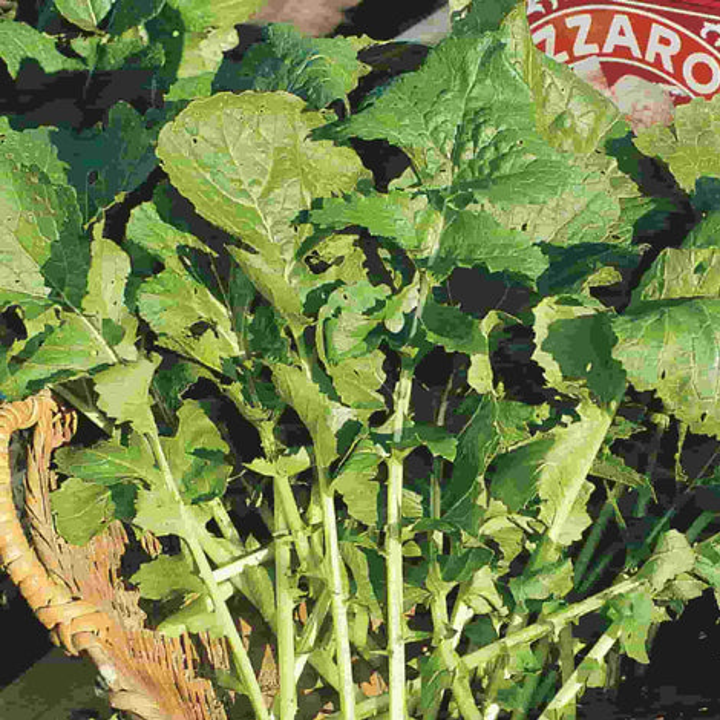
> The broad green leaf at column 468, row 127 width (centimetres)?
approximately 10.5 cm
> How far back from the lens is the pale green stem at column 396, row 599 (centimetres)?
approximately 92.1 cm
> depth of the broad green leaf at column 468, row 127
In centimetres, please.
approximately 88.0 cm
